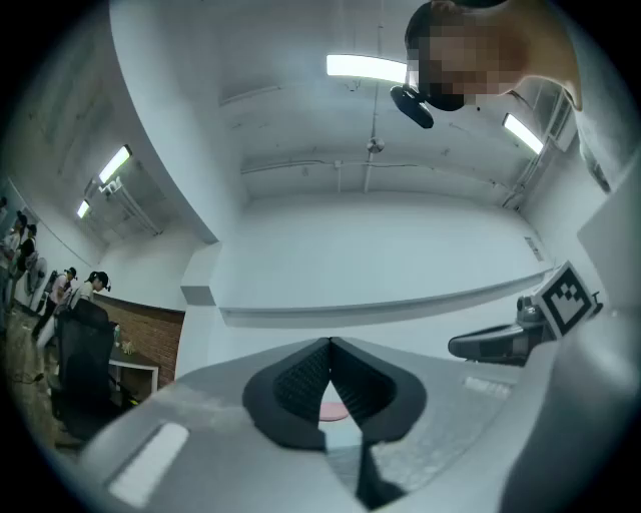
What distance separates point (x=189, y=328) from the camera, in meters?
1.040 m
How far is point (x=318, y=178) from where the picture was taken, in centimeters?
186.1 cm
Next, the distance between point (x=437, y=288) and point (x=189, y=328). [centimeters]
230.4 cm
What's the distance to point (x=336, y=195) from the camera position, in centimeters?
197.4 cm
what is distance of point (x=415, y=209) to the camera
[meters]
1.774 m
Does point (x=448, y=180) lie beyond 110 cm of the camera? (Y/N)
Y
